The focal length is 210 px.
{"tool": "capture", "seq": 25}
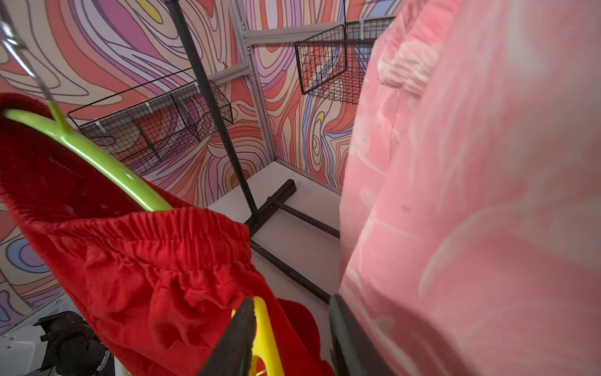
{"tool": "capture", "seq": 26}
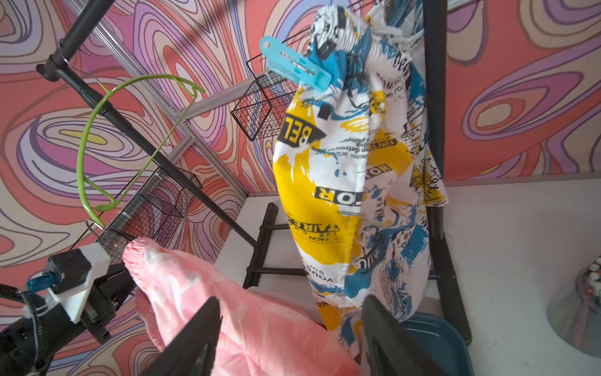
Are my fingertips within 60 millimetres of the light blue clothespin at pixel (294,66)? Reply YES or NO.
NO
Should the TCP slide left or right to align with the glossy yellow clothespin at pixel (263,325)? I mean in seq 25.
Left
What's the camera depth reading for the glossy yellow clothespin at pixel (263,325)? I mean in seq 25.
About 103 millimetres
